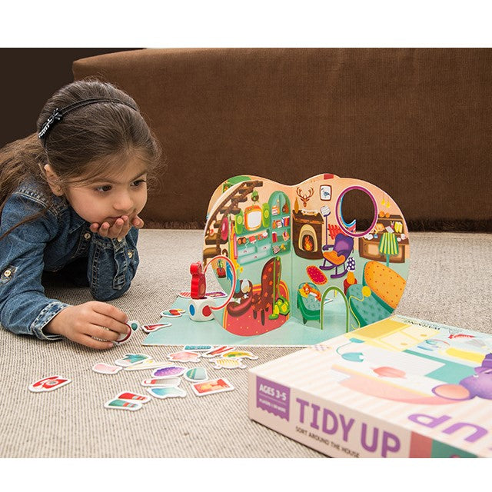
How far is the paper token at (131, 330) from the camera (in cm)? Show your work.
Edges: (137, 321), (116, 344)
Actual size ≈ 5.2 cm
Apparent size = √((137 - 116)² + (344 - 321)²) = 31 px
Focal length ≈ 600 px
Distance from the camera = focal length · actual size / apparent size = 600 · 5.2 / 31 = 100.6 cm
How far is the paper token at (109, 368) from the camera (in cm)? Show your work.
Edges: (93, 366), (120, 371)
Actual size ≈ 4.1 cm
Apparent size = √((120 - 93)² + (371 - 366)²) = 27 px
Distance from the camera = focal length · actual size / apparent size = 600 · 4.1 / 27 = 91.1 cm
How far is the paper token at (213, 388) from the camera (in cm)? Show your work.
Edges: (192, 390), (231, 383)
Actual size ≈ 5.3 cm
Apparent size = √((231 - 192)² + (390 - 383)²) = 40 px
Distance from the camera = focal length · actual size / apparent size = 600 · 5.3 / 40 = 79.5 cm
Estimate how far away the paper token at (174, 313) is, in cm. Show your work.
Edges: (160, 313), (185, 313)
Actual size ≈ 4.8 cm
Apparent size = 185 - 160 = 25 px
Distance from the camera = focal length · actual size / apparent size = 600 · 4.8 / 25 = 115.2 cm
